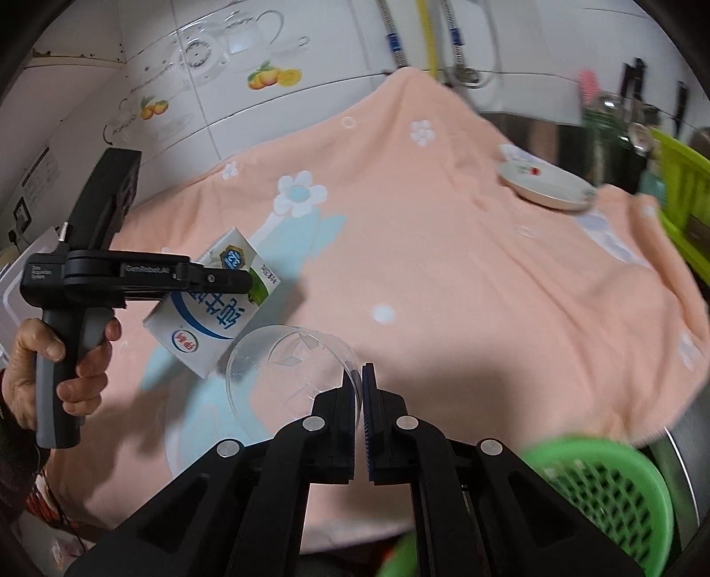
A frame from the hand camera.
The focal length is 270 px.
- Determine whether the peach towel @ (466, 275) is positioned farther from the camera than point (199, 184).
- No
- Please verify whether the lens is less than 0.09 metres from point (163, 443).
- No
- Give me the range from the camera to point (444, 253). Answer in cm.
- 28.5 centimetres
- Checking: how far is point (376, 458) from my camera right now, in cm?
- 6.7 centimetres
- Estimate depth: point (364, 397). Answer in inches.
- 3.9 inches
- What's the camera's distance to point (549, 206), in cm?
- 30.6 centimetres
